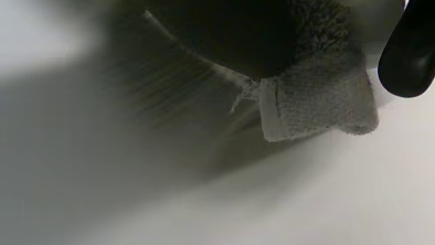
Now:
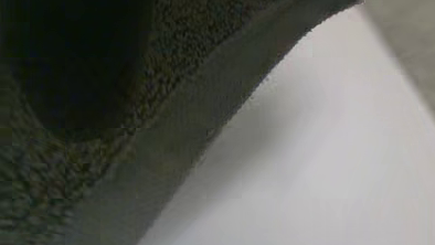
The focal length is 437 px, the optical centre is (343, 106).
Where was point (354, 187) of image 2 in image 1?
out of view
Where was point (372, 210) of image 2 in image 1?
out of view
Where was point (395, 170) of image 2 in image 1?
out of view
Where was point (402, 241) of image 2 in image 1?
out of view
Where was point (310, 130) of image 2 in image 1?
out of view
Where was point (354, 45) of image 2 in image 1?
out of view
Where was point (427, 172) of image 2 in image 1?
out of view
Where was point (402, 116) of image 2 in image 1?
out of view
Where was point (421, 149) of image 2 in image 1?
out of view
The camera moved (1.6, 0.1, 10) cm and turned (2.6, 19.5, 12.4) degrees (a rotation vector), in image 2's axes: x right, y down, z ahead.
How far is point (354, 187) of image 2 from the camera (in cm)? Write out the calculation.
Match in image 1: out of view, so can't triangulate
Estimated depth ≈ 32.0 cm
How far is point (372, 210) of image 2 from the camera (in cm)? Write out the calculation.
Match in image 1: out of view, so can't triangulate
Estimated depth ≈ 32.6 cm
